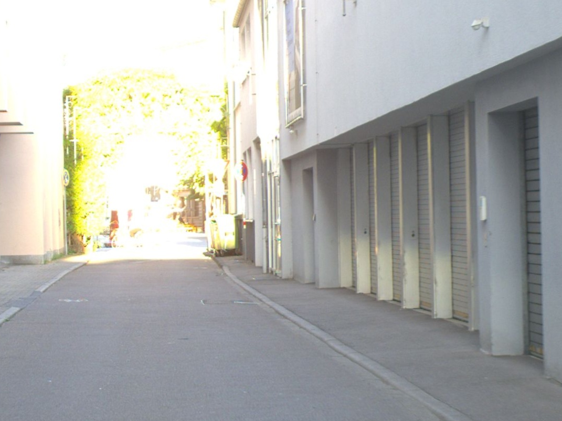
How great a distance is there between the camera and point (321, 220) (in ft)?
120

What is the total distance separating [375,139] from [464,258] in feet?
24.2

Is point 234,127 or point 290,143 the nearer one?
point 290,143

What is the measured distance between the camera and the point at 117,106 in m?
67.9

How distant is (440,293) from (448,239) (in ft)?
8.55

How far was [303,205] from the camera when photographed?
3933 centimetres

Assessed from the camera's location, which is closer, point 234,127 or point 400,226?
point 400,226

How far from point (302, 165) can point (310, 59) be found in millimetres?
4601

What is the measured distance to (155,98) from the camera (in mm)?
68218

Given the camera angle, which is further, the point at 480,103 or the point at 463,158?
the point at 463,158

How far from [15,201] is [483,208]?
29313mm

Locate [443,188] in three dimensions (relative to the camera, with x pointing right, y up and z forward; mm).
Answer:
(2305, 308, 25571)

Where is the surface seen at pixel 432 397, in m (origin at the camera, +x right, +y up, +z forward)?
(1.21, -1.49, 14.39)

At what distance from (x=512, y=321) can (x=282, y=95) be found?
26.3 meters

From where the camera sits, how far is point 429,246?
25748 mm

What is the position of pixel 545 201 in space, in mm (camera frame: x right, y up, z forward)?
(2521, 88, 17128)

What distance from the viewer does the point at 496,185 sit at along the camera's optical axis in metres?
20.4

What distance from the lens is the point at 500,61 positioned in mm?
16254

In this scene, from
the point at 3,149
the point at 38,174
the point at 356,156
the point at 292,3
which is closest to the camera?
the point at 356,156

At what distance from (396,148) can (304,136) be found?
940 centimetres

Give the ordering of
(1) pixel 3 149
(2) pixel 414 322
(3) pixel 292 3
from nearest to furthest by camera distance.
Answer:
1. (2) pixel 414 322
2. (3) pixel 292 3
3. (1) pixel 3 149

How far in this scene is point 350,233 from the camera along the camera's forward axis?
3384cm

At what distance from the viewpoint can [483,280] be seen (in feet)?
66.9
